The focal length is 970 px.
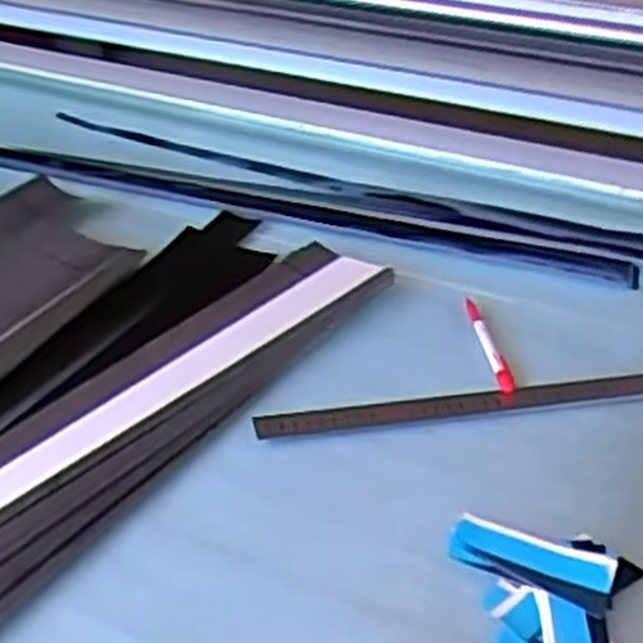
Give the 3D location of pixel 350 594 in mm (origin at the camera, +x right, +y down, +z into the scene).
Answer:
(18, 166, 601)

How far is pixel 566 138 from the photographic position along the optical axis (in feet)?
3.748

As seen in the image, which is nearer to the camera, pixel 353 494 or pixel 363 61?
pixel 353 494

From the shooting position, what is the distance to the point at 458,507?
0.659m

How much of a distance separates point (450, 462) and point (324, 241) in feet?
1.035

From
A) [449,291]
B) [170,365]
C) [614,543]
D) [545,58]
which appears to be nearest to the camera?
[614,543]

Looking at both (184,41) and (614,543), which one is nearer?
(614,543)

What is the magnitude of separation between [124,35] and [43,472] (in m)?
0.870

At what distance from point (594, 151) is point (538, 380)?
392 millimetres

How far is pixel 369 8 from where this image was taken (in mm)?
1125

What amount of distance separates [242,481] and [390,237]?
1.231 feet

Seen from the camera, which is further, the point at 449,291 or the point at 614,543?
the point at 449,291

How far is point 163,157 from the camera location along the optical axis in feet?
3.786

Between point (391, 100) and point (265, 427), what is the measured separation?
63.7 cm

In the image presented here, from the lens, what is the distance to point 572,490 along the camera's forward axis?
676mm

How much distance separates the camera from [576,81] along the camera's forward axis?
1.064 meters

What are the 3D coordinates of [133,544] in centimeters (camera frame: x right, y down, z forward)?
(-11.9, 14.1, 62.3)

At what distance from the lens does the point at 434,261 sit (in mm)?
925

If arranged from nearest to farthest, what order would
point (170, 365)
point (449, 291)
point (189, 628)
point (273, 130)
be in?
1. point (189, 628)
2. point (170, 365)
3. point (449, 291)
4. point (273, 130)

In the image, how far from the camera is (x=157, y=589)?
59.6cm

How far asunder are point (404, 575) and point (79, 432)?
246 millimetres

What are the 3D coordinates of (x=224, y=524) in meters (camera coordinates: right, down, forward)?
(-0.064, 0.132, 0.643)

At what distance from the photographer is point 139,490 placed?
659 millimetres
